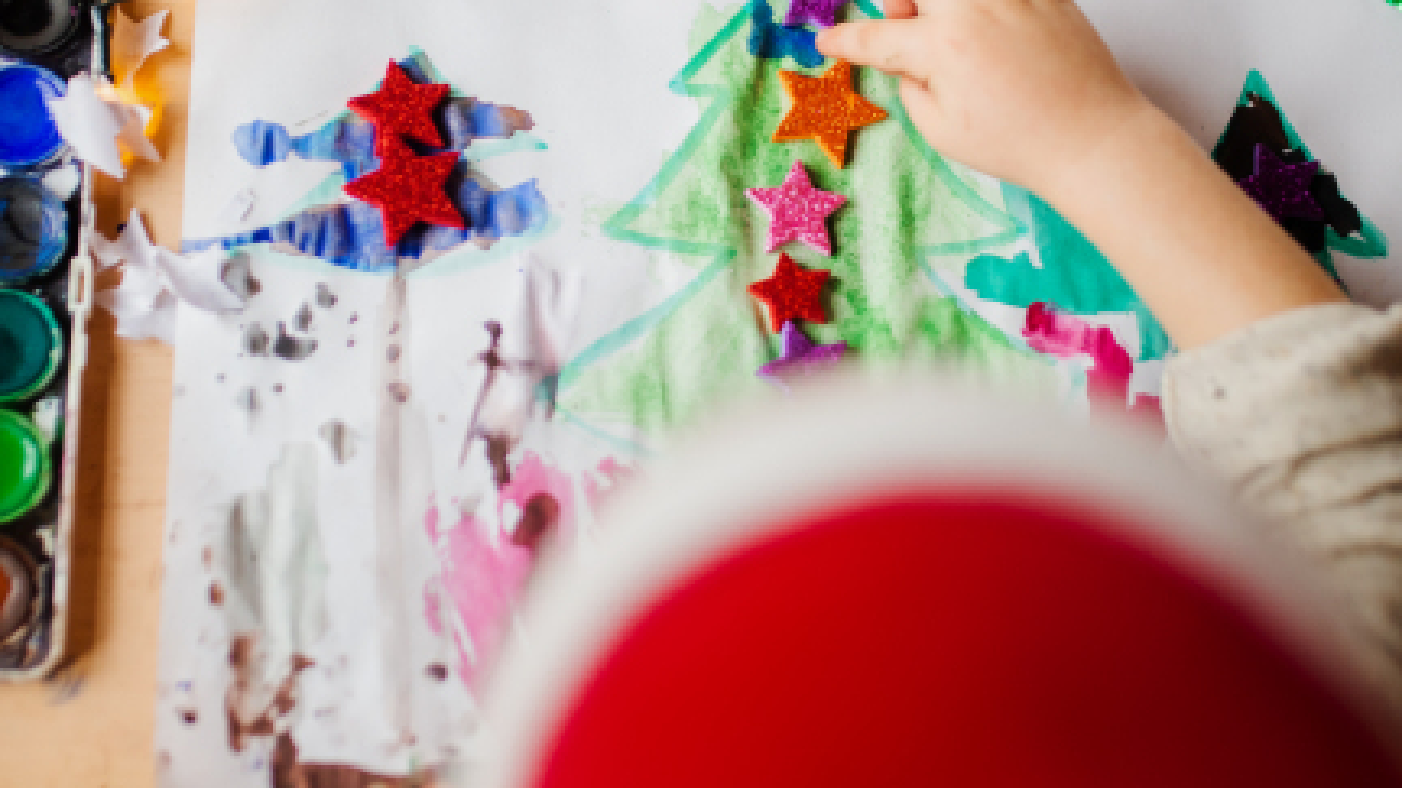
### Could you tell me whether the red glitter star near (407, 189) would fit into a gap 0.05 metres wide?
yep

